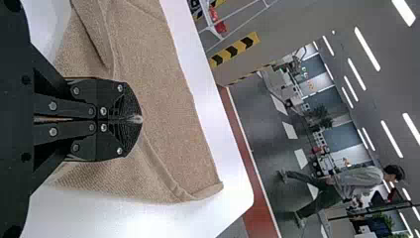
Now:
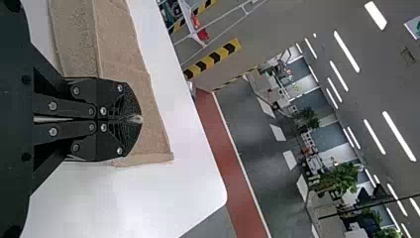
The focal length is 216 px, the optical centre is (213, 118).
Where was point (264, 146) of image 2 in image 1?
[276, 144]
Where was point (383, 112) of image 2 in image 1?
[404, 113]
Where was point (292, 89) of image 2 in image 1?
[306, 87]
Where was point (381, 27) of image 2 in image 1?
[409, 23]
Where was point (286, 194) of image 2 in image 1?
[297, 194]
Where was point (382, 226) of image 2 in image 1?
[394, 231]
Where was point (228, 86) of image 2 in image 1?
[242, 82]
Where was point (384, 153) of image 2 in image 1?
[401, 156]
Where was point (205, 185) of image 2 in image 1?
[234, 186]
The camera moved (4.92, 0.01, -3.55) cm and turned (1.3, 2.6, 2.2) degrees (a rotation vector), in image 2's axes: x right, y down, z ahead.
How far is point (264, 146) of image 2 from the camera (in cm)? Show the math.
Match in image 1: (276, 144)
Lens distortion: small
Without the rotation = (276, 144) rotated by (-1.3, -2.6, -2.2) degrees = (267, 146)
Disparity in x = 267 - 264 = 3 px, too small to triangulate
Depth by eye ≈ 484.0 cm
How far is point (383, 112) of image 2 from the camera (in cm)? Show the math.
Match in image 1: (404, 113)
Lens distortion: small
Without the rotation = (404, 113) rotated by (-1.3, -2.6, -2.2) degrees = (387, 111)
Disparity in x = 387 - 383 = 4 px, too small to triangulate
Depth by eye ≈ 511.4 cm
